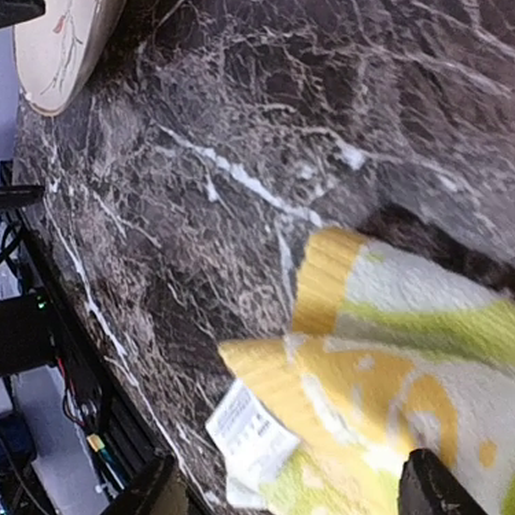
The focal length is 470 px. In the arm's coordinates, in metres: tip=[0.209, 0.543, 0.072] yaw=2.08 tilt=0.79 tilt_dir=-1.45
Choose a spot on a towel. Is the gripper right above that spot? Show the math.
Towel: at (403, 357)
Going straight down, the gripper lands at: (351, 434)
Offset right in the image ≈ 0.008 m
Offset up in the image ≈ 0.021 m
Image right, in the arm's axes = (cos(yaw), sin(yaw)) = (cos(2.08), sin(2.08)) = (-0.487, 0.873)
Image up, in the arm's axes = (-sin(yaw), cos(yaw)) = (-0.873, -0.487)
Move = offset right * image right + offset up * image up = 0.008 * (-0.487, 0.873) + 0.021 * (-0.873, -0.487) = (-0.022, -0.003) m
Target = tip + move = (0.209, 0.543) + (-0.022, -0.003) = (0.187, 0.540) m
Length of the move = sqrt((-0.022)^2 + (-0.003)^2) = 0.022 m
Lined up (within 0.02 m)? 0.022 >= 0.02, so no
